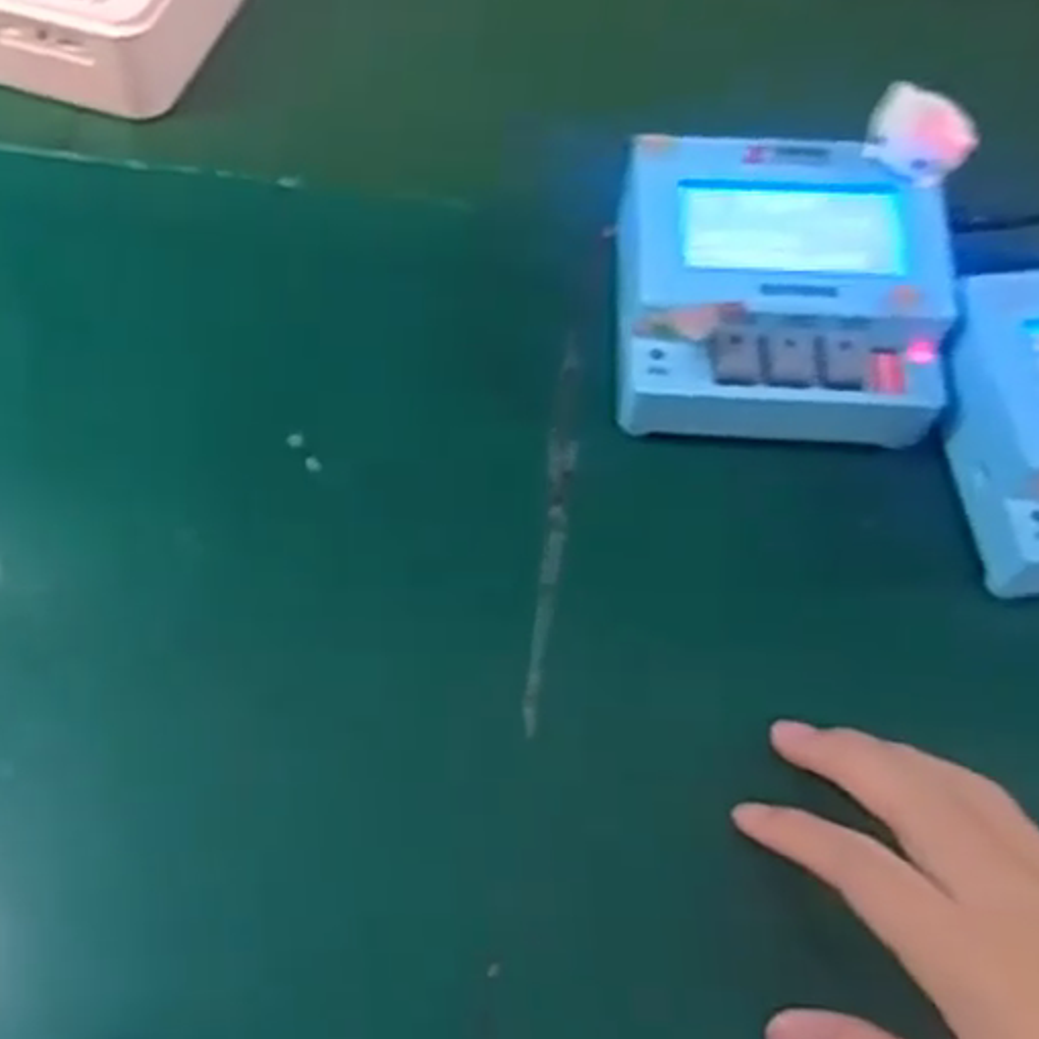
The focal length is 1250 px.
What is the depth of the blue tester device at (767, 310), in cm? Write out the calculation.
Endpoints: (615, 291), (956, 291)
True size ≈ 11.8 cm
Apparent size = 956 - 615 = 341 px
Depth = focal length × true size / apparent size = 1250 × 11.8 / 341 = 43.3 cm
